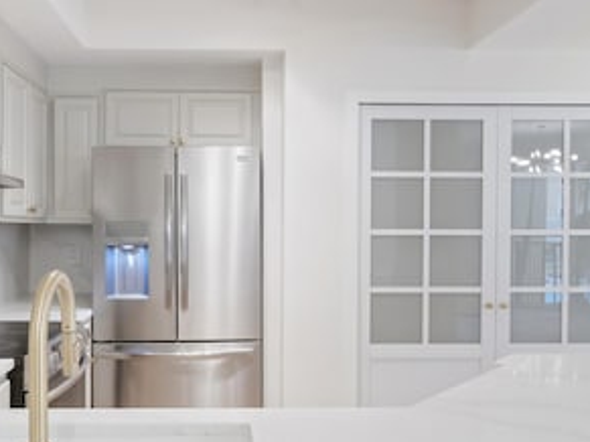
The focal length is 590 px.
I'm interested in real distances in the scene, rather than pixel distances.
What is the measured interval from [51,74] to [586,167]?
10.3 ft

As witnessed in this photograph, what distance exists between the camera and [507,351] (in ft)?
11.0

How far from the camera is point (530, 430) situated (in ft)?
3.86

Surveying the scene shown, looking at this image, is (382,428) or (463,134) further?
(463,134)

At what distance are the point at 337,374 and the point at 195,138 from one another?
1.59m

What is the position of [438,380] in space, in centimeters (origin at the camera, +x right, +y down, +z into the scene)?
(78, 88, 334)

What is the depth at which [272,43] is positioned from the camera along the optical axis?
3.13m

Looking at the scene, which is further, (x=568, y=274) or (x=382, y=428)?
(x=568, y=274)

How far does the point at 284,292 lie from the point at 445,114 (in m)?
1.32

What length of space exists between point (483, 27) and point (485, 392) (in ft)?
7.08

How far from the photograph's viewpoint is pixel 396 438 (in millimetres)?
1114

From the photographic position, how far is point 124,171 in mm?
3038

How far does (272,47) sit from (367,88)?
0.56m

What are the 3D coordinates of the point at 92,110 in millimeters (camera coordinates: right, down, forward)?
(-1234, -670, 3444)

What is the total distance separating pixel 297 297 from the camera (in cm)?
319

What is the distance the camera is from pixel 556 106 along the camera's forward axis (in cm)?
331

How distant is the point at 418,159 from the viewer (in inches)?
130

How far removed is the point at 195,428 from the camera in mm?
1158

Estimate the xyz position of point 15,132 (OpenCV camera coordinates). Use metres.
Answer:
(-1.42, -0.45, 2.85)

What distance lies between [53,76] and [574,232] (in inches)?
124
